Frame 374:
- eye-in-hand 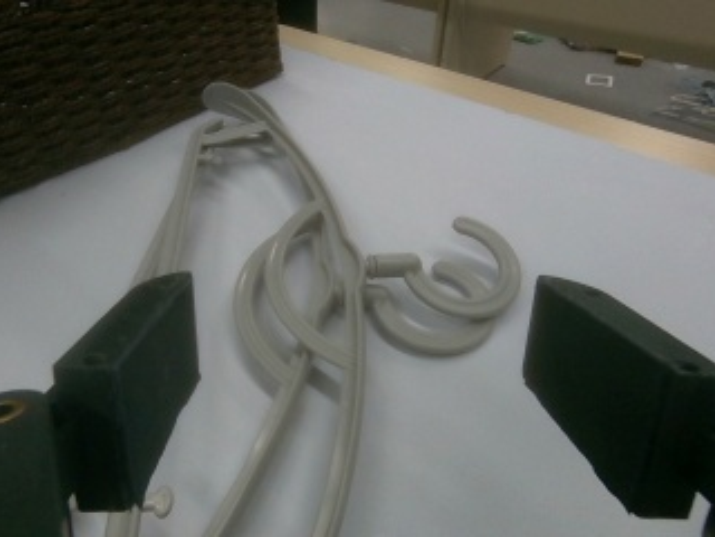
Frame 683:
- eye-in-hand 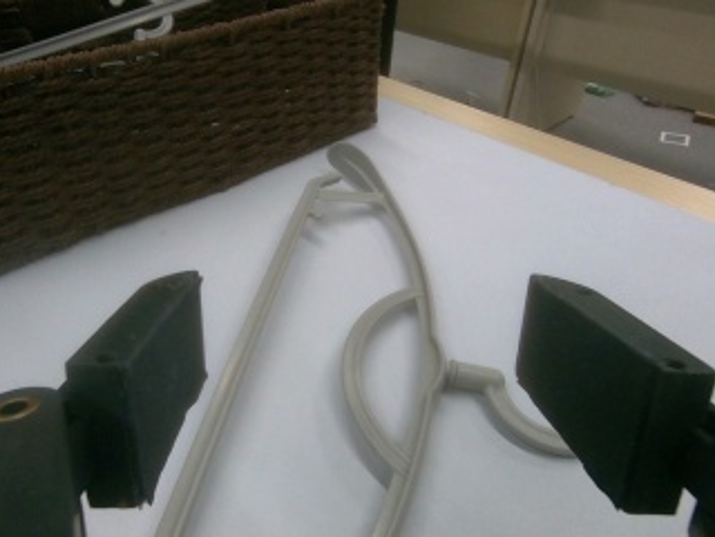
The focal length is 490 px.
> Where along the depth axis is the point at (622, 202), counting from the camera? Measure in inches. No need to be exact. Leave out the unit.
16
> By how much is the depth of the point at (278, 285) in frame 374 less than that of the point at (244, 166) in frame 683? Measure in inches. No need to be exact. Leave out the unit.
6
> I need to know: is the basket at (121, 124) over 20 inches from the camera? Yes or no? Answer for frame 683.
No.
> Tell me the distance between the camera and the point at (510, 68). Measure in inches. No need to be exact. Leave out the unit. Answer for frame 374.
85
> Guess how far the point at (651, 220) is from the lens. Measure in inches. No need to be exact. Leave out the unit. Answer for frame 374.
13
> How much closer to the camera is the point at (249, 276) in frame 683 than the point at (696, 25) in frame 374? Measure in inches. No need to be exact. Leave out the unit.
40
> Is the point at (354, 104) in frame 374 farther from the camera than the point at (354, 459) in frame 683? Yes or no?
Yes.
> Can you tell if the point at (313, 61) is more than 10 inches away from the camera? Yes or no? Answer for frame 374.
Yes.
